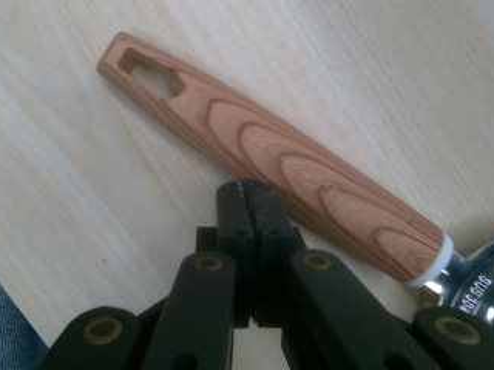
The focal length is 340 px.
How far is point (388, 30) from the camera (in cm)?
11.4
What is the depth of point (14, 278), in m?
0.126
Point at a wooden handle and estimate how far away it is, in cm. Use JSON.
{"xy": [334, 199], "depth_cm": 10.3}
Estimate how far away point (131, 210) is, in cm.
12.3
